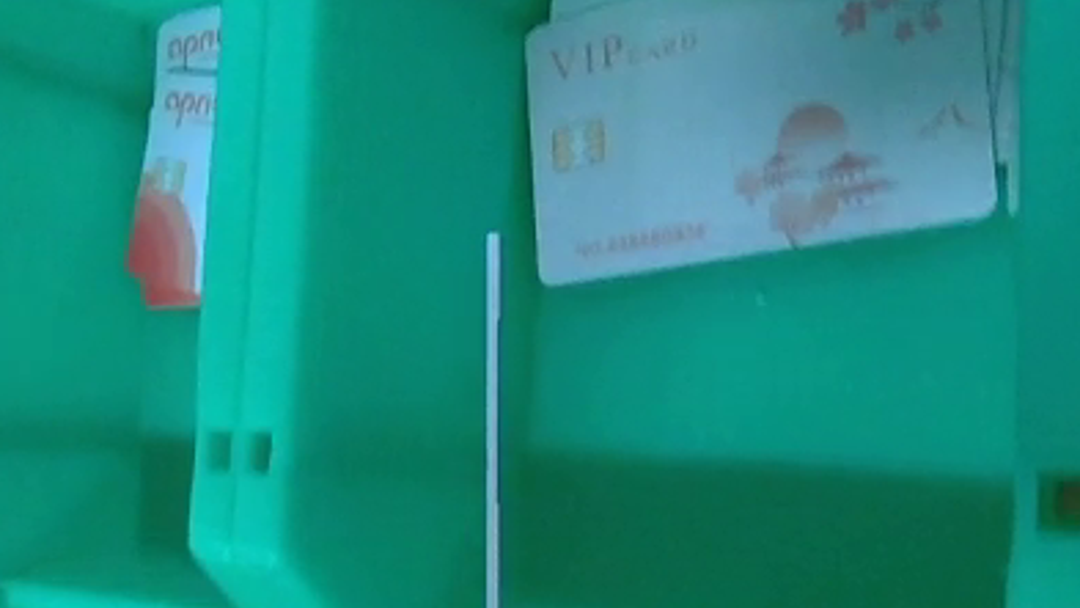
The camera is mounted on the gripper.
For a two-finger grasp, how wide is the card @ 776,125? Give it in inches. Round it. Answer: 2 inches
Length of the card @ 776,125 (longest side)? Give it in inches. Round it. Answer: 3 inches
